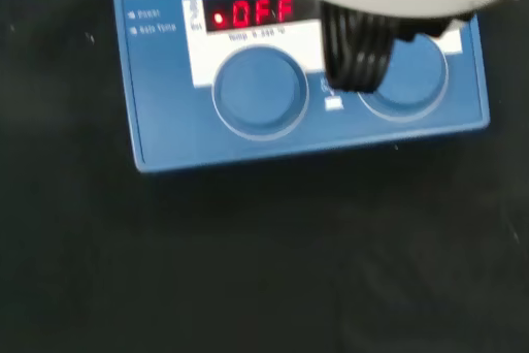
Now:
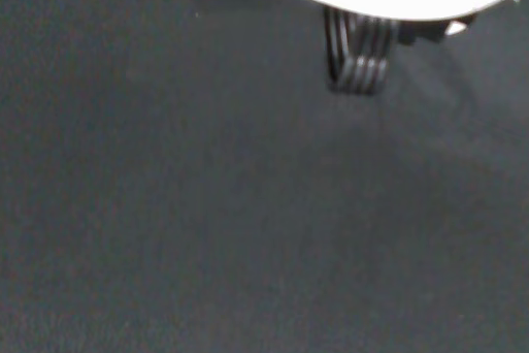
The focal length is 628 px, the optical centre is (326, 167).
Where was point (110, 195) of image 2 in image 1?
out of view
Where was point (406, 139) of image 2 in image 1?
[367, 348]
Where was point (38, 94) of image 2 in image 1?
[10, 326]
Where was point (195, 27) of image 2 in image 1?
[161, 249]
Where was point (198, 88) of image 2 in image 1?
[162, 309]
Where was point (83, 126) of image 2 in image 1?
out of view
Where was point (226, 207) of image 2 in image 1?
out of view
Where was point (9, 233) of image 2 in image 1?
out of view
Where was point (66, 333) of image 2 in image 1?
out of view
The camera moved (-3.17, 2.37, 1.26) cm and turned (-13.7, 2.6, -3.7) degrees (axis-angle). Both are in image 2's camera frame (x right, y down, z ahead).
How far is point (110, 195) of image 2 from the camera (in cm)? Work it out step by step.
Same point in image 1: out of view, so can't triangulate
Depth ≈ 25.6 cm
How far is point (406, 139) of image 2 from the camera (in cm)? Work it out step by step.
Same point in image 1: (367, 348)
Lens distortion: small
With the camera's turn undone = (367, 348) rotated by (13.7, -2.6, 3.7) degrees = (331, 194)
Shift in x = 331 − 406 = -75 px
Pixels from centre = 331 − 326 = 5 px
Depth = (focal length × move right − pixels from centre × move ahead) ÷ shift = (628 × (-3.17) − 5 × 1.26) ÷ (-75) = (-1990.76 − 6.3) ÷ (-75) = -1997.06 ÷ (-75) = 26.6 cm
